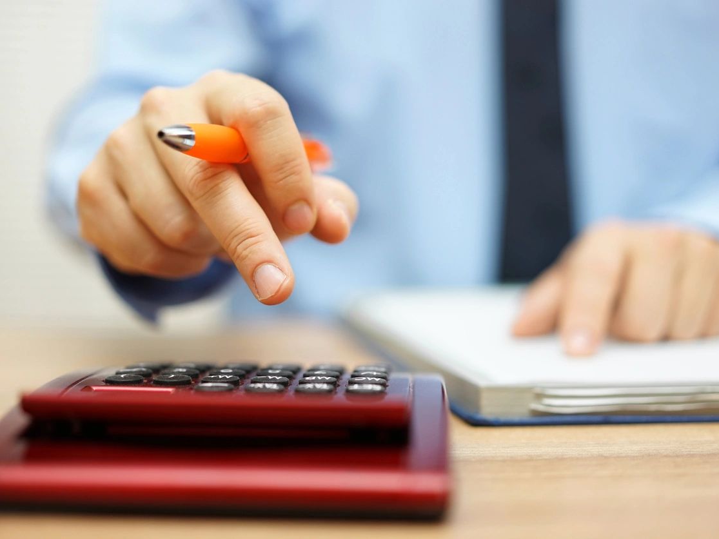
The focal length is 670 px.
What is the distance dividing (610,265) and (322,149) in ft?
0.63

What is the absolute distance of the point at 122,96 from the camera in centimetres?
54

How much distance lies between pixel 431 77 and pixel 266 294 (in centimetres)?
54

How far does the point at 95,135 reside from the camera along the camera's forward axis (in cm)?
48

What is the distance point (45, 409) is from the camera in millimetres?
215

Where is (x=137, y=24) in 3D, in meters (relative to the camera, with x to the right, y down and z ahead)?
(-0.21, -0.23, 0.62)

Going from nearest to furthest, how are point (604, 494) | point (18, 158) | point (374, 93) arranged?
point (604, 494), point (374, 93), point (18, 158)

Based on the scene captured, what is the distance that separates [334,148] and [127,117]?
305 mm

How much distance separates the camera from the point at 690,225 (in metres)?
0.50

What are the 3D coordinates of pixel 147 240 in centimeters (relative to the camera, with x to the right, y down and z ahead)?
(-11, -1, 35)

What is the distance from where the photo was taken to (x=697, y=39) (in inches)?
29.3

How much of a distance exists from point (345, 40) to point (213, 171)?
0.50 metres

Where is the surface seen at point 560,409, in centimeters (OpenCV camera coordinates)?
(9, 6, 28)

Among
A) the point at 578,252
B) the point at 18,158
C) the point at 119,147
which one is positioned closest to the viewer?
the point at 119,147

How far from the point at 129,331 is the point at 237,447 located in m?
0.40

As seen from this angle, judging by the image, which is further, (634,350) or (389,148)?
(389,148)

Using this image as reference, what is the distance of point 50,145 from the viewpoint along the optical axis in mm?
553

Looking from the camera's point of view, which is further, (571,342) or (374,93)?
(374,93)

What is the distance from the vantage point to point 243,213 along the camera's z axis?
0.88ft

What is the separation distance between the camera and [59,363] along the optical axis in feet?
1.41

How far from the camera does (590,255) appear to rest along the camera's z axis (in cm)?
42

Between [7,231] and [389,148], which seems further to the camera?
[7,231]

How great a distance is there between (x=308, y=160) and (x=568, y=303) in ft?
0.61
